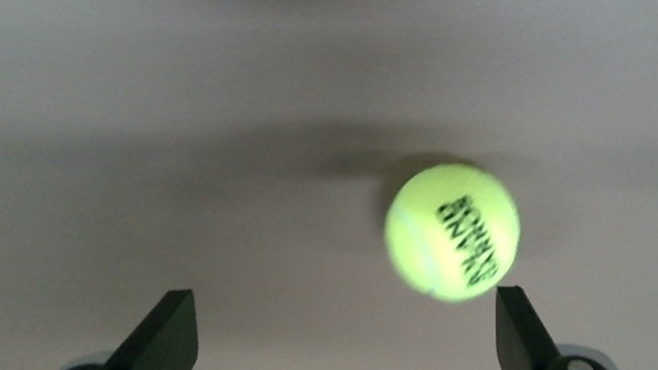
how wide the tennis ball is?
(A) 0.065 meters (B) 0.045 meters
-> A
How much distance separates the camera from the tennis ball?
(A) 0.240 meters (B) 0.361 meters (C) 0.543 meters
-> A
